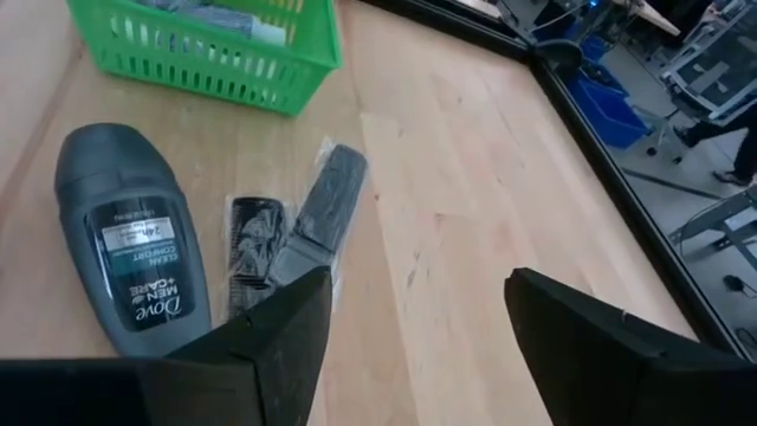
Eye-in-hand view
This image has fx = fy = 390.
**Question:** Seen from the camera, which direction should I sweep my arm to get from the grey Dove roll-on seen at (130, 256) over to the black packet seen at (256, 237): right or left?
(1) right
(2) left
**Answer:** (1)

**Question:** Is it false that the black packet seen at (256, 237) sits right of the photo's centre?
(1) no
(2) yes
**Answer:** (2)

**Question:** Adding atmospheric haze in post, where far objects fade toward gray, which of the grey flat packet seen at (322, 204) or the grey Dove roll-on seen at (130, 256) would fade more toward gray?
(1) the grey Dove roll-on
(2) the grey flat packet
**Answer:** (2)

**Question:** Of the two upright gridlines in a rule-of-thirds overlay, which one, right or left, is closer to the grey Dove roll-on seen at (130, 256)?
(1) right
(2) left
**Answer:** (2)

